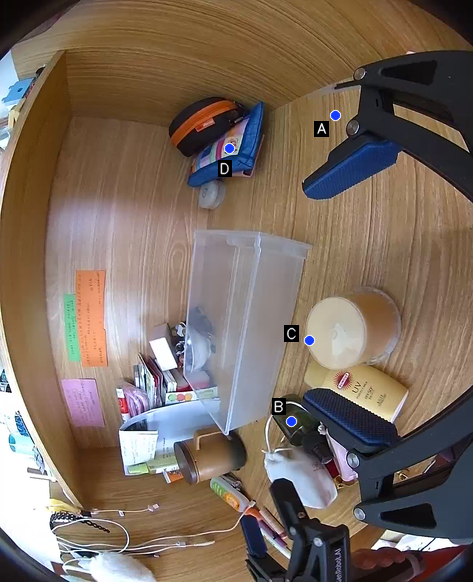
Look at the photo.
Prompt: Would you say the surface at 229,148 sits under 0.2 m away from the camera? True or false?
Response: False

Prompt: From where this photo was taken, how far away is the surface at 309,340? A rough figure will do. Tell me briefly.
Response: 0.16 m.

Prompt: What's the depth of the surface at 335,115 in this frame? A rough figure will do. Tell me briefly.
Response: 0.20 m from the camera.

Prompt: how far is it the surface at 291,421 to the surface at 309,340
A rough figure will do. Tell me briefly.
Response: Looks like 0.12 m.

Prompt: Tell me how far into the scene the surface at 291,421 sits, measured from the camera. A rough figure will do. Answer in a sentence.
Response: I'd say 0.22 m.

